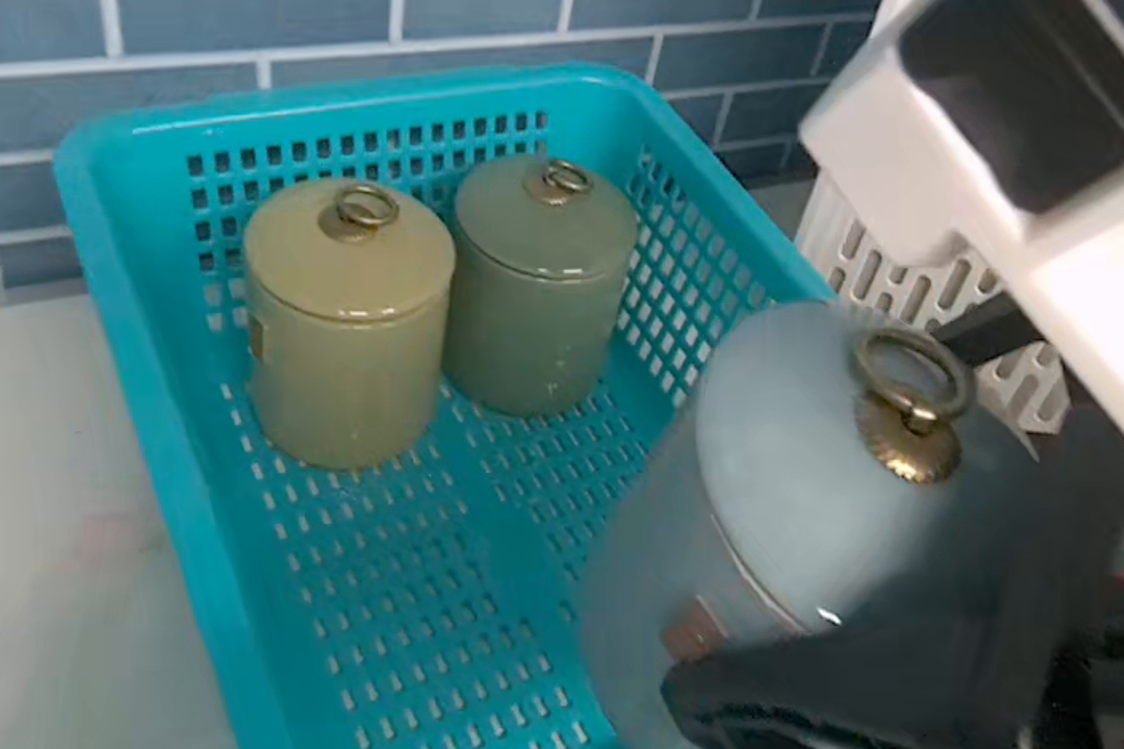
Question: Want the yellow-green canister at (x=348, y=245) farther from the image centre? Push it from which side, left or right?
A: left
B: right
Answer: B

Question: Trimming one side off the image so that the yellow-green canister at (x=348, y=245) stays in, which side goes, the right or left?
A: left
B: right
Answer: B

